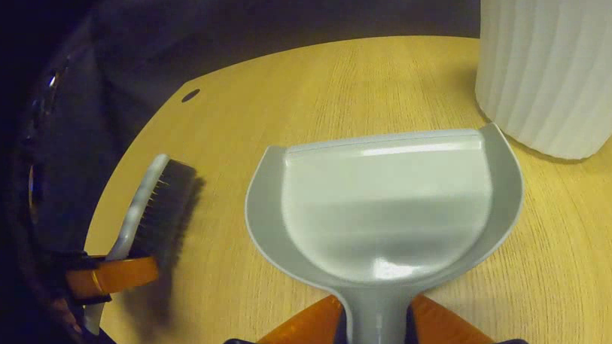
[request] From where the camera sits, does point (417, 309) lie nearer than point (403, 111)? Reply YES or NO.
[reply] YES
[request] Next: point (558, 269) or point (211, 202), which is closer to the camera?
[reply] point (558, 269)
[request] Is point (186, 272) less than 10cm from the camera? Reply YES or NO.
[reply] NO
